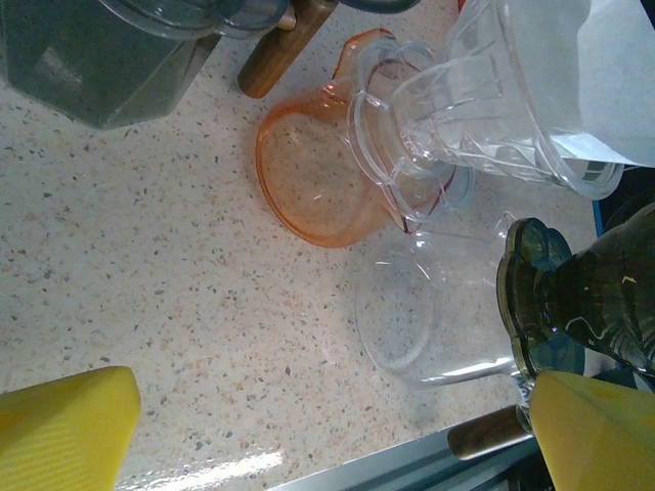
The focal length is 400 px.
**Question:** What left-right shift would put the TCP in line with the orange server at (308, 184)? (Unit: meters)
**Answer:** Left by 0.018 m

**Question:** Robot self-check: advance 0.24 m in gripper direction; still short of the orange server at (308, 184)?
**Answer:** Nope

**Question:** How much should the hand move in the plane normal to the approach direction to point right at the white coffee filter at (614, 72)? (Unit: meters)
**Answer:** Right by 0.122 m, up by 0.062 m

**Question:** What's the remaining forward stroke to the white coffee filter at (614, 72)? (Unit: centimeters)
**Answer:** 12.3 cm

